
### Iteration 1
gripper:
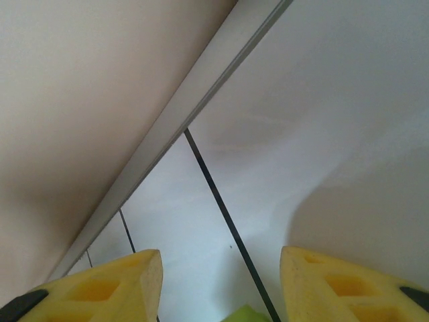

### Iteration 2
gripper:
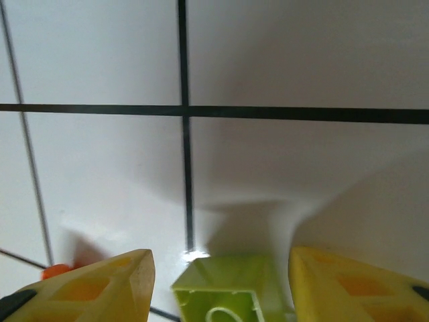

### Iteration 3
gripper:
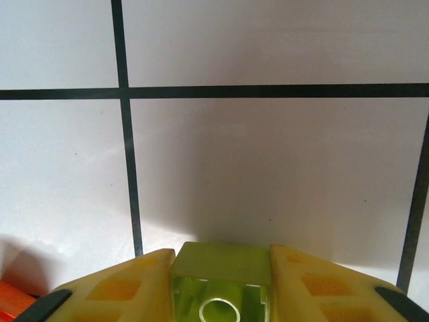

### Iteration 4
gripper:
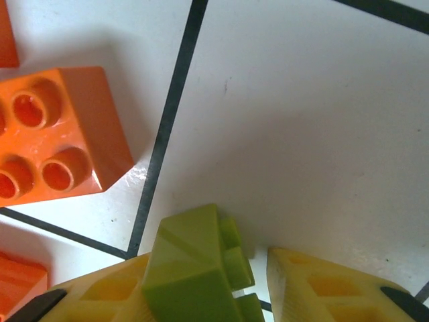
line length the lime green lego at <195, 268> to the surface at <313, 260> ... 4 centimeters
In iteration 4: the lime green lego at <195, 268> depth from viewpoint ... 6 centimeters
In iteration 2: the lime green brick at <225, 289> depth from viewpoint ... 7 centimeters
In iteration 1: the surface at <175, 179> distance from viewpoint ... 14 centimeters
